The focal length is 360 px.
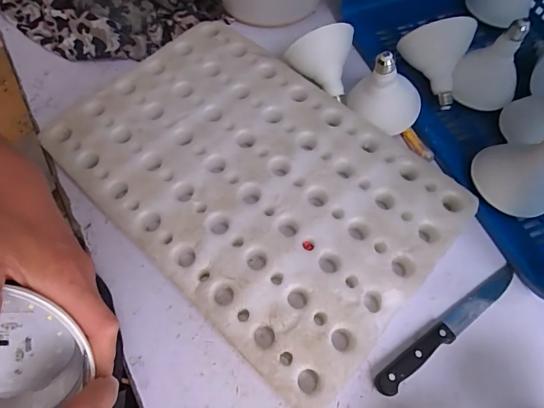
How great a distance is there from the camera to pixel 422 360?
436 mm

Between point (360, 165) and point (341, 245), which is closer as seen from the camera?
point (341, 245)

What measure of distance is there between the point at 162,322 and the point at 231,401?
12.6 cm

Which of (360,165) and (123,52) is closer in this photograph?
(360,165)

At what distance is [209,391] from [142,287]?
6.18 inches

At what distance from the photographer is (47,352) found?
242mm

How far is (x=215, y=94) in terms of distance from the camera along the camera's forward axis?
580mm

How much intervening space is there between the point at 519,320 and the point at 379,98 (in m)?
0.349

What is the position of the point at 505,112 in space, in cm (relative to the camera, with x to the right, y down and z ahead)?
(36.6, -14.4, 57.8)

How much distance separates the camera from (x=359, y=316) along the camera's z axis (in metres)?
0.435

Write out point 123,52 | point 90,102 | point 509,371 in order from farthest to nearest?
point 123,52, point 90,102, point 509,371

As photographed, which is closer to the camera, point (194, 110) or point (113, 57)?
point (194, 110)

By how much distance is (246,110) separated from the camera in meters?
0.562

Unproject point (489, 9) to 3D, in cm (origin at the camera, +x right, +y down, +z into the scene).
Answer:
(39.2, -35.2, 66.1)

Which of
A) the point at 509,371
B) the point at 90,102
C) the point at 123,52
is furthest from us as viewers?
the point at 123,52

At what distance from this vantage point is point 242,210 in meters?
0.492

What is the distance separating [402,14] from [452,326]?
548 millimetres

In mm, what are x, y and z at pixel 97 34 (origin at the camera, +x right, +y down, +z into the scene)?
(-306, -298, 623)

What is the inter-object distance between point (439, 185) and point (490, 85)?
0.633 ft

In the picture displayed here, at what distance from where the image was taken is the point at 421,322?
47.1 cm

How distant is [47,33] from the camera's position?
2.172ft

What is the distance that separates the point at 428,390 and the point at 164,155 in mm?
459

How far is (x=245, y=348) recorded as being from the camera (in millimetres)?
418
